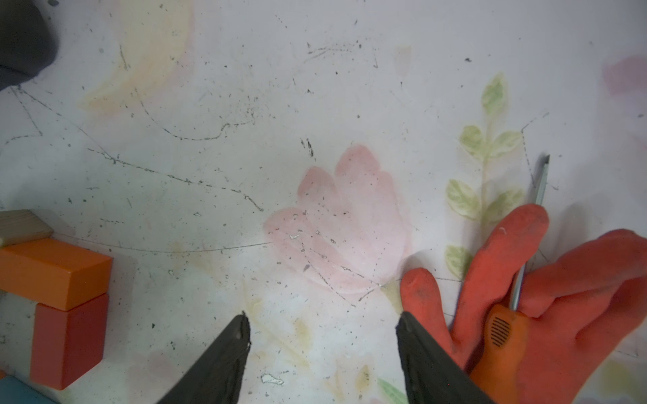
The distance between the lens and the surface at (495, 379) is 5.8 in.
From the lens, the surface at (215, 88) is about 6.9 in away.
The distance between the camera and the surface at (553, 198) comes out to 6.2 in.
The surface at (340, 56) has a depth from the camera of 6.5 in.
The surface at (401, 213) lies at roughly 6.6 in from the camera.
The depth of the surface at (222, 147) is 7.0 in.
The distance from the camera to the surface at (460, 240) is 6.5 in.
